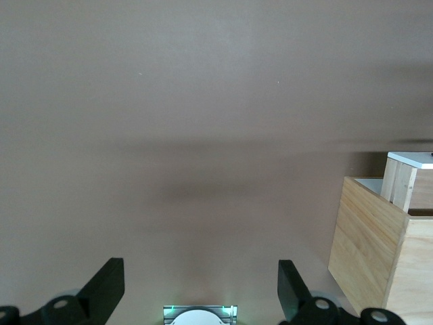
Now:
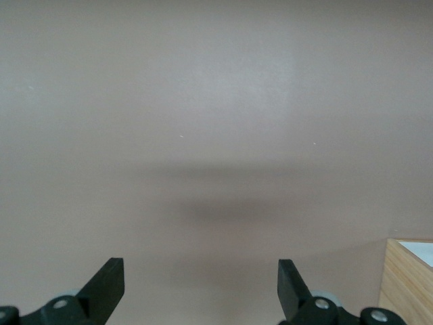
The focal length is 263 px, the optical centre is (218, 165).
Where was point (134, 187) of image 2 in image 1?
[91, 130]
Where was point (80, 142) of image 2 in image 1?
[24, 80]
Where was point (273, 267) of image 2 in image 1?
[238, 208]
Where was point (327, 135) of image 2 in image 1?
[290, 73]
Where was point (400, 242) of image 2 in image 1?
[355, 178]
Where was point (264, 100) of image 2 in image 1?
[227, 34]
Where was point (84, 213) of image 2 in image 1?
[38, 161]
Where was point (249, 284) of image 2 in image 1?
[215, 225]
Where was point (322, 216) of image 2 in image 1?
[285, 156]
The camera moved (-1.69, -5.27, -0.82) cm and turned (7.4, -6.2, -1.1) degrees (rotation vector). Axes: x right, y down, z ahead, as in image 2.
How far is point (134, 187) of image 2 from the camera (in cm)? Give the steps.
Same point in image 1: (91, 130)
Lens distortion: small
Without the rotation = (91, 130) rotated by (-7.4, 6.2, 1.1) degrees = (126, 163)
Parallax in y = 163 - 187 = -24 px
Pixels from centre = 163 - 165 = -2 px
Depth = (focal length * move down - pixels from centre * move ahead) / parallax = (263 * (-5.27) - (-2) * (-0.82)) / (-24) = (-1386.01 - 1.64) / (-24) = -1387.65 / (-24) = 57.8 cm
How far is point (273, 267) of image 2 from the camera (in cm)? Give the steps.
Same point in image 1: (238, 208)
Lens distortion: small
Without the rotation = (238, 208) rotated by (-7.4, 6.2, 1.1) degrees = (267, 245)
Parallax in y = 245 - 267 = -22 px
Pixels from centre = 245 - 165 = 80 px
Depth = (focal length * move down - pixels from centre * move ahead) / parallax = (263 * (-5.27) - 80 * (-0.82)) / (-22) = (-1386.01 - (-65.6)) / (-22) = -1320.41 / (-22) = 60.0 cm
